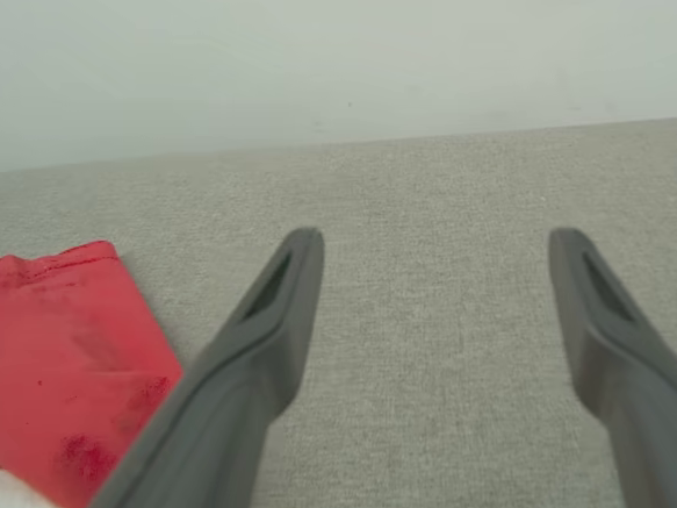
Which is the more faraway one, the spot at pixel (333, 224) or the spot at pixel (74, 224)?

The spot at pixel (74, 224), it's more distant.

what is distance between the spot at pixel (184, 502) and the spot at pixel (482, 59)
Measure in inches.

Straight line: 22.2 inches.

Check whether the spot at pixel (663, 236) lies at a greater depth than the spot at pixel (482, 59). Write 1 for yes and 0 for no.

0

